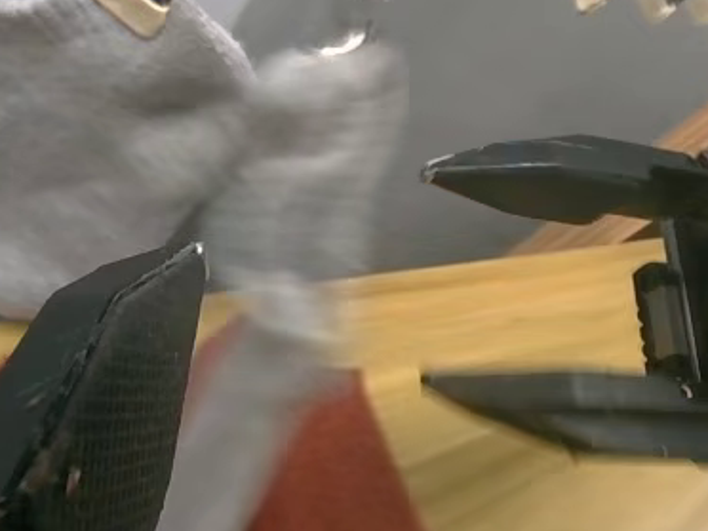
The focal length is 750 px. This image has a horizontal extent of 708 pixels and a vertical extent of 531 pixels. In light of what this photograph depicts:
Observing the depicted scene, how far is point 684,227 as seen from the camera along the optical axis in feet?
0.60

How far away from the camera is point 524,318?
444 mm

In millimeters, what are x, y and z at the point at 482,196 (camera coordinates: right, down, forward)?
(31, -17, 179)

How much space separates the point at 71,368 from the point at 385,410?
303 mm

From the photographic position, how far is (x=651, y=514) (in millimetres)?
426

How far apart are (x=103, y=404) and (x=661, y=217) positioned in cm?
15.6

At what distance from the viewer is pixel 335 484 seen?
32.9 centimetres

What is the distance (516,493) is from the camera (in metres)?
0.38

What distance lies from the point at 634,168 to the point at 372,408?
206 millimetres

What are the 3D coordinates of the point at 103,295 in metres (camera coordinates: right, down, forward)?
(-0.026, 0.003, 0.081)

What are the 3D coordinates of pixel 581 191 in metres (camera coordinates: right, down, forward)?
(0.055, -0.018, 0.177)

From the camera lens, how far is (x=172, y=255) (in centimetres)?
9.2

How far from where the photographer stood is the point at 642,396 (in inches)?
6.20

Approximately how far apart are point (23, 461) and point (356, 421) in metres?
0.29

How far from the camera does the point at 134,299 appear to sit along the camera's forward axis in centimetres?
8.0

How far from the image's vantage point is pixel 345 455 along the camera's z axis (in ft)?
1.11

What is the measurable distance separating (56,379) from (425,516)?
0.989ft

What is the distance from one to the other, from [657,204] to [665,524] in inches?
12.33
